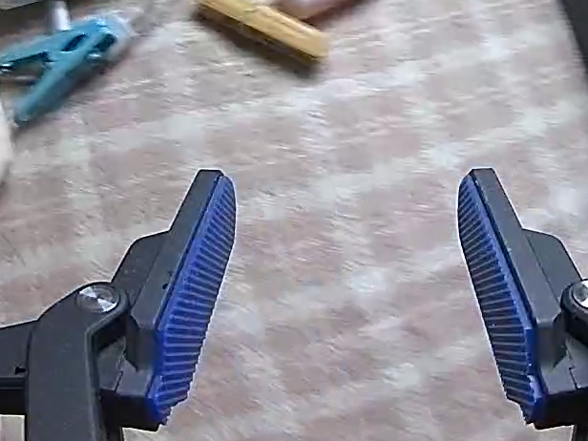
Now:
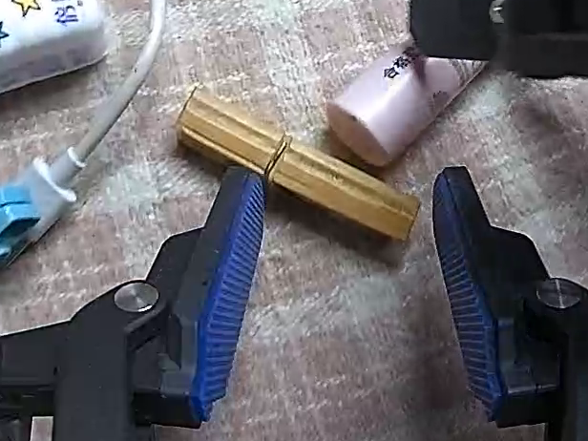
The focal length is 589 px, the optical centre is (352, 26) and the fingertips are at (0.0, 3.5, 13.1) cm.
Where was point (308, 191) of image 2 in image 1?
[267, 30]
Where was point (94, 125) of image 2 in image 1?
out of view
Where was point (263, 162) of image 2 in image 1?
[242, 16]
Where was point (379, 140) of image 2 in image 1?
[308, 5]
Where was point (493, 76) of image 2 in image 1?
out of view
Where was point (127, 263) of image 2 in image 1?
[163, 77]
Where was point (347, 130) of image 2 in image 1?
[290, 0]
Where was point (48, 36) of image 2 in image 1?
out of view
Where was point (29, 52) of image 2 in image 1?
out of view
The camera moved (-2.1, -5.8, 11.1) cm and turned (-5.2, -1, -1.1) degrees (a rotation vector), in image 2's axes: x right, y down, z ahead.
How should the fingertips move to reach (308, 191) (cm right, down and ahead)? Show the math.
Same point in image 1: (267, 30)
Lens distortion: small
Without the rotation = (267, 30) rotated by (5.2, 1, 1.1) degrees = (278, -25)
Parallax in y = -25 - 191 = -216 px
Pixels from centre = -25 - 26 = -51 px
Depth = (focal length × move down - pixels from centre × move ahead) / parallax = (589 × (-5.8) - (-51) × 11.1) / (-216) = (-3416.2 - (-566.1)) / (-216) = -2850.1 / (-216) = 13.2 cm
Right of the camera = (x - centre x) × depth / focal length = (308 - 352) × 13.2 / 589 = -1.0 cm
Down from the camera = (y - centre y) × depth / focal length = (191 - 26) × 13.2 / 589 = 3.7 cm
From the fingertips = (right, down, depth) - fingertips = (-1.0, 3.7, 13.2) - (0.0, 3.5, 13.1) = (-1.0, 0.2, 0.1) cm
Would closing now pinch that exact spot? yes
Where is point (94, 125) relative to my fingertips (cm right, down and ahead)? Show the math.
Same point in image 1: out of view, so can't triangulate
Estimated depth ≈ 12.7 cm
Right of the camera ≈ -6.1 cm
Down from the camera ≈ 2.3 cm
From the fingertips = (right, down, depth) - fingertips = (-6.1, 2.3, 12.7) - (0.0, 3.5, 13.1) = (-6.1, -1.2, -0.4) cm
Would closing now pinch that exact spot? no
